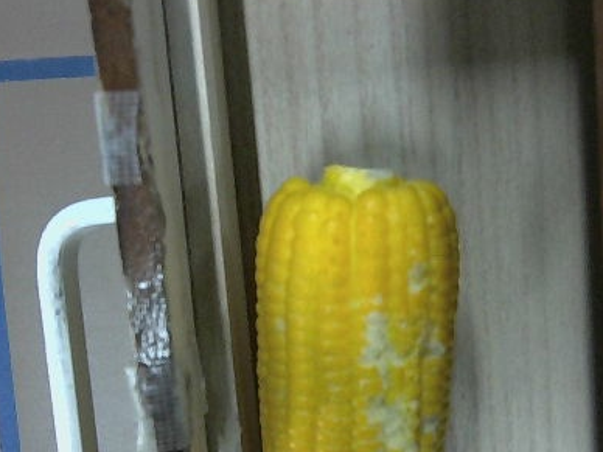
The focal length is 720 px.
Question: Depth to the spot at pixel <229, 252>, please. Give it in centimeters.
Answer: 20.4 cm.

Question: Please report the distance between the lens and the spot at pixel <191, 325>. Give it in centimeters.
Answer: 18.8 cm.

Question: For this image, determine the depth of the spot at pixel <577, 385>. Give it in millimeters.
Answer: 235 mm.

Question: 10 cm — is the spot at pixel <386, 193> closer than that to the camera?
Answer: No.

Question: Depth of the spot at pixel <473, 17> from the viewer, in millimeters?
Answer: 233 mm.

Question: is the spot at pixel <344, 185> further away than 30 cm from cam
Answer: No.

